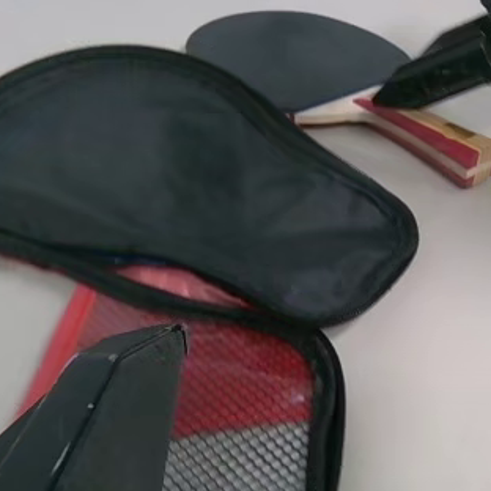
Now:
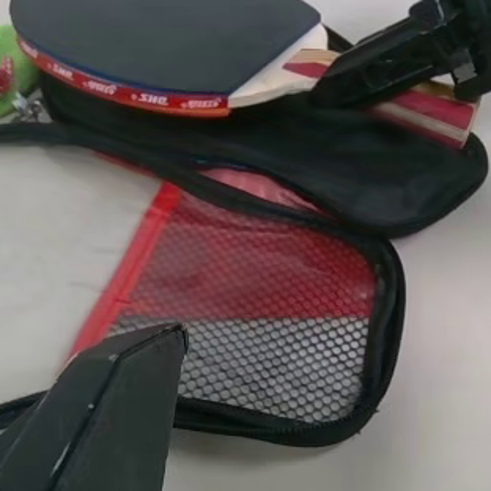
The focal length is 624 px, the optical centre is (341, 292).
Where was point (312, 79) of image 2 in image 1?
moved
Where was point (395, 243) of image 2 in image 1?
[329, 334]
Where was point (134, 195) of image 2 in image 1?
[44, 303]
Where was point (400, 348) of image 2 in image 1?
[344, 454]
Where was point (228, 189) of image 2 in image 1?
[149, 289]
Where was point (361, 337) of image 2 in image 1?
[301, 446]
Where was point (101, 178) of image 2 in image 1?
[8, 285]
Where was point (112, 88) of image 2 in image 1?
moved
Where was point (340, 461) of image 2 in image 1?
out of view
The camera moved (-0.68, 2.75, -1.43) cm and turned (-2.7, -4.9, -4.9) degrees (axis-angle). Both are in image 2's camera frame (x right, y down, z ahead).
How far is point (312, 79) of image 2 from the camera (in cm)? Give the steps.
Same point in image 1: it moved, so can't triangulate
Depth by eye ≈ 30.2 cm
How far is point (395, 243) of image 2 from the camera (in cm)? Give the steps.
Same point in image 1: (329, 334)
Lens distortion: small
With the camera's turn undone = (329, 334) rotated by (2.7, 4.9, 4.9) degrees = (380, 306)
Parallax in y = 306 − 243 = 63 px
Pixels from centre = 306 − 292 = 14 px
Depth = (focal length × move down − pixels from centre × move ahead) / parallax = (624 × 2.75 − 14 × (-1.43)) / 63 = (1716 − (-20.02)) / 63 = 1736.02 / 63 = 27.6 cm
